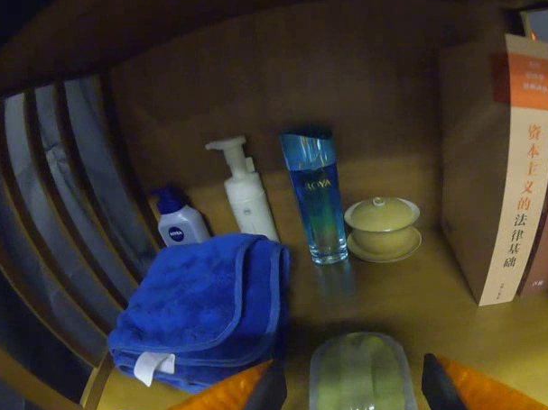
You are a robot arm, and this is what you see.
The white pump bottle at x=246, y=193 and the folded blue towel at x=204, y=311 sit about 0.168 m from each other.
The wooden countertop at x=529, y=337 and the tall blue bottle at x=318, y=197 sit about 0.266 m from each other.
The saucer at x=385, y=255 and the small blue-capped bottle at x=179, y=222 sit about 0.262 m from each other.
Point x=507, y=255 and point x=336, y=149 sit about 0.232 m from each other.
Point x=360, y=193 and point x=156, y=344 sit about 0.304 m from each other.
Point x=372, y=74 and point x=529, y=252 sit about 0.270 m from each other.
